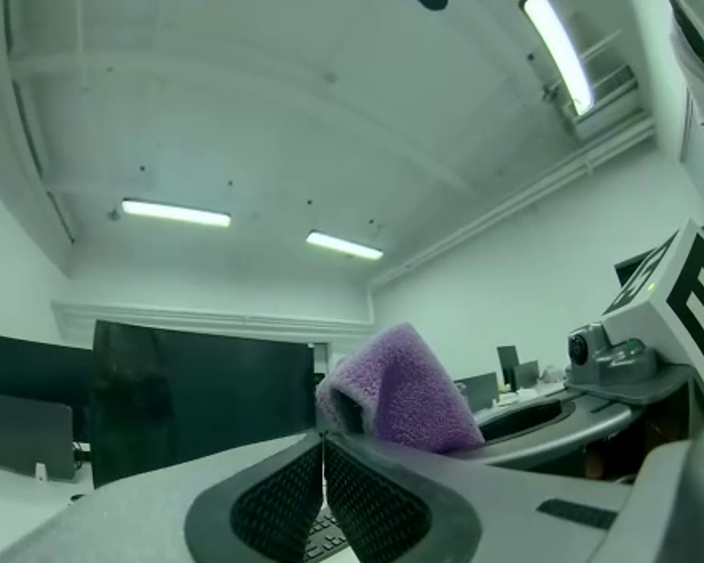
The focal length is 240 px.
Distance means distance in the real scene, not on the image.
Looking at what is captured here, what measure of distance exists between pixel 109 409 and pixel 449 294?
3.819 m

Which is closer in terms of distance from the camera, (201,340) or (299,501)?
(299,501)

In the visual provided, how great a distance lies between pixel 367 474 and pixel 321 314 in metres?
4.151

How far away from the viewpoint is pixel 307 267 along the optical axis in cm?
427.4

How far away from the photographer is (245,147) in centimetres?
239.4

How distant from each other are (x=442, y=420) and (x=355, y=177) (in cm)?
327.9

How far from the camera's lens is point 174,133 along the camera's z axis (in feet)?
6.539

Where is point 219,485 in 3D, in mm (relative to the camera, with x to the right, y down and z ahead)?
(-37, 59, 48)

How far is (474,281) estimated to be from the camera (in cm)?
331.1

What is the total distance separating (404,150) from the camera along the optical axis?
2.698 metres

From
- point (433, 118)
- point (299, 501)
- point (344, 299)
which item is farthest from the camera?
point (344, 299)

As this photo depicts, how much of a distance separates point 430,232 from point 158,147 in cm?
396.9

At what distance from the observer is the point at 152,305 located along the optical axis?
8.969ft

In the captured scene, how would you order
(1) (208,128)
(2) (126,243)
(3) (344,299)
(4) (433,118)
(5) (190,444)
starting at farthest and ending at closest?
1. (3) (344,299)
2. (2) (126,243)
3. (4) (433,118)
4. (1) (208,128)
5. (5) (190,444)

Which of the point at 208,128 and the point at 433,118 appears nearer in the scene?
the point at 208,128

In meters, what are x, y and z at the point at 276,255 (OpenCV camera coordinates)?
(-1.274, -0.459, 4.028)

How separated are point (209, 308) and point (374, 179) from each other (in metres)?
2.940

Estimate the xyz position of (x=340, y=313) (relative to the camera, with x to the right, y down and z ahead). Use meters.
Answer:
(-0.196, 0.580, 4.367)

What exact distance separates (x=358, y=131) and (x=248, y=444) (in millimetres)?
2808

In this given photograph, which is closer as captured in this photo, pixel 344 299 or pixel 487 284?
pixel 487 284

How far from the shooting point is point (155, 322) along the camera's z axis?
105.30 inches

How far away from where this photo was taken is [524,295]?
277.3 cm

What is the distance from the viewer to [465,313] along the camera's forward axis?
3330 millimetres
